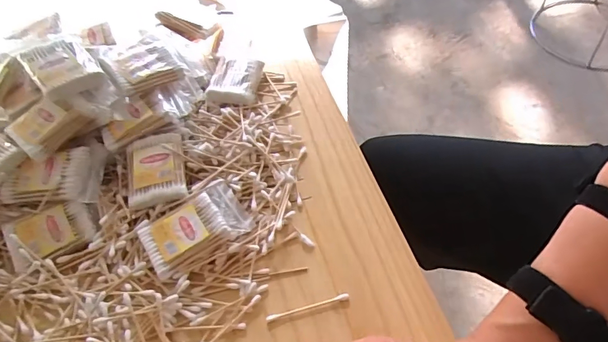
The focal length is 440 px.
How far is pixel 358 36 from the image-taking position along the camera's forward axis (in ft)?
4.36

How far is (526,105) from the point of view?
44.16 inches

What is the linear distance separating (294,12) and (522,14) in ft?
3.05

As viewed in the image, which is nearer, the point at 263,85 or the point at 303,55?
the point at 263,85

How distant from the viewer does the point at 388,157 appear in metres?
0.50

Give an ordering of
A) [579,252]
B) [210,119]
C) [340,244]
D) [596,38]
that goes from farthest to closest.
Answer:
[596,38] → [210,119] → [340,244] → [579,252]

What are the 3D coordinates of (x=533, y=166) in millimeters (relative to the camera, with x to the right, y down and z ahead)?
(237, -5, 449)

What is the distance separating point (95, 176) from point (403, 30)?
1132mm

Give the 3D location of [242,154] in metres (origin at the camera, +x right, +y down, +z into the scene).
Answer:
(-0.063, -0.017, 0.441)

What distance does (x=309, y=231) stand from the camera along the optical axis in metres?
0.41

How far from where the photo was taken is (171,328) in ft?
1.18

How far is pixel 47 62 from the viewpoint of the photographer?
0.43 meters

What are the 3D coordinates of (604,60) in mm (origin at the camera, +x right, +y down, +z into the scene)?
(813, -298, 1178)

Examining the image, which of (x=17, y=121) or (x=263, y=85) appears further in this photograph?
(x=263, y=85)

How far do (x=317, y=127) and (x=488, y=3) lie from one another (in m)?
1.13

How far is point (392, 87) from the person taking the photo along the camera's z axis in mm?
1192

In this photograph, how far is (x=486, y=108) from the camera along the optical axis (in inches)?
44.43

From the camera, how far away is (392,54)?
127.6cm

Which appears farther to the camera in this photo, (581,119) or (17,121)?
(581,119)

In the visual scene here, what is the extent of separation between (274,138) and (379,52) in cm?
89.2

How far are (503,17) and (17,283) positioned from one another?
54.07 inches

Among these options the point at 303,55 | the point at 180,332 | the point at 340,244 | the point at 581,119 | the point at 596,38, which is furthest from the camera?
the point at 596,38

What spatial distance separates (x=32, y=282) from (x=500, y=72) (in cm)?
118.5
